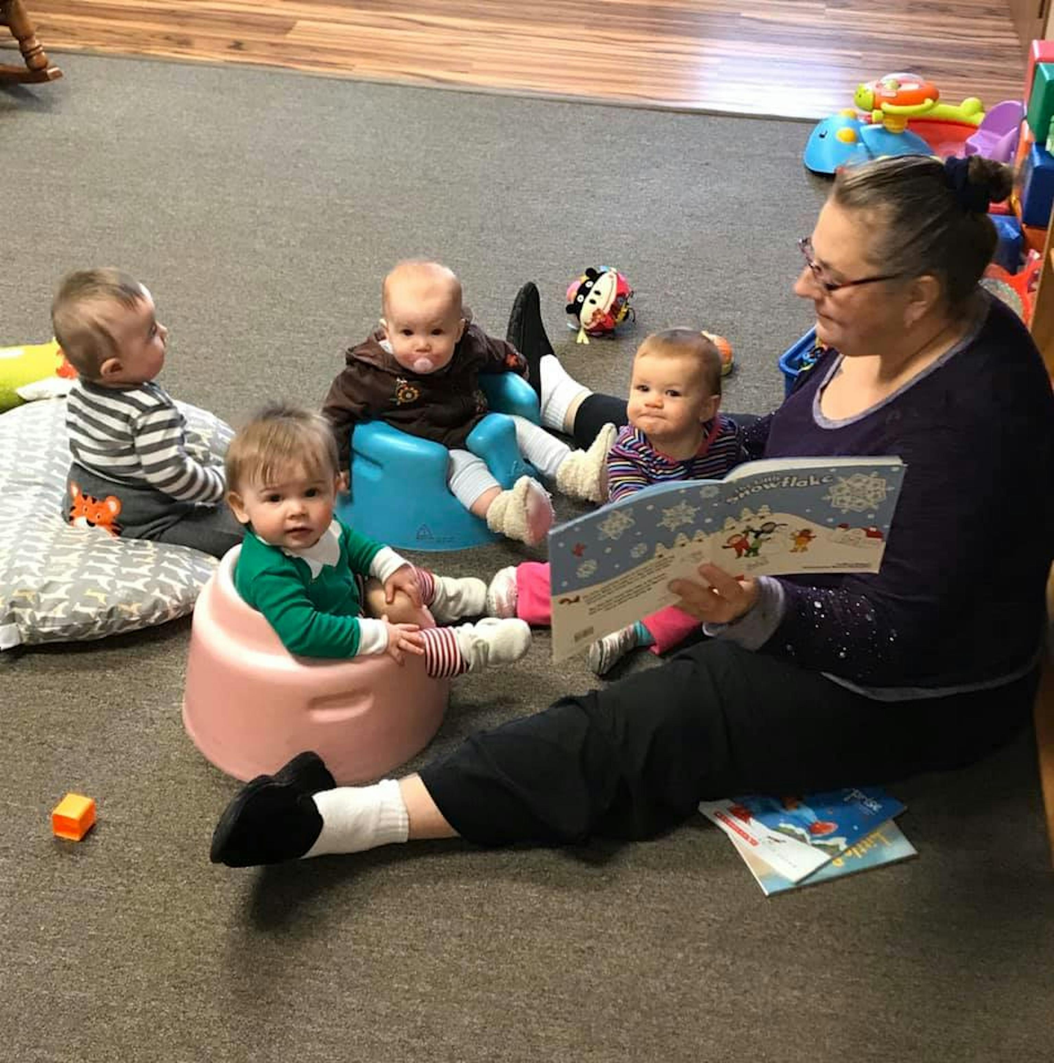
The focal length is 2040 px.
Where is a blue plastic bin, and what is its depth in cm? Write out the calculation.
Pixel: (797, 359)
Edges: (783, 394), (812, 328)
Size in pixels = sqrt((812 - 783)**2 + (394 - 328)**2) = 72 px
Real size ~ 11.5 cm
Distance = focal length * real size / size in pixels = 2040 * 11.5 / 72 = 325.8 cm
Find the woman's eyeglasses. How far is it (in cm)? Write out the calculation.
Pixel: (834, 284)
Edges: (798, 249), (893, 280)
Size in pixels = sqrt((893 - 798)**2 + (280 - 249)**2) = 100 px
Real size ~ 11.6 cm
Distance = focal length * real size / size in pixels = 2040 * 11.6 / 100 = 236.6 cm
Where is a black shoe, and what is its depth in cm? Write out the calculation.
Pixel: (269, 819)
Edges: (212, 862), (324, 769)
Size in pixels = sqrt((324 - 212)**2 + (862 - 769)**2) = 146 px
Real size ~ 17.1 cm
Distance = focal length * real size / size in pixels = 2040 * 17.1 / 146 = 238.9 cm
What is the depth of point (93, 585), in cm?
278.0
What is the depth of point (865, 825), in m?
2.545
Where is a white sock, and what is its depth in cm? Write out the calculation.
Pixel: (360, 817)
Edges: (304, 855), (405, 805)
Size in pixels = sqrt((405 - 304)**2 + (855 - 805)**2) = 113 px
Real size ~ 13.6 cm
Distance = focal length * real size / size in pixels = 2040 * 13.6 / 113 = 245.5 cm
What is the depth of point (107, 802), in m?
2.565
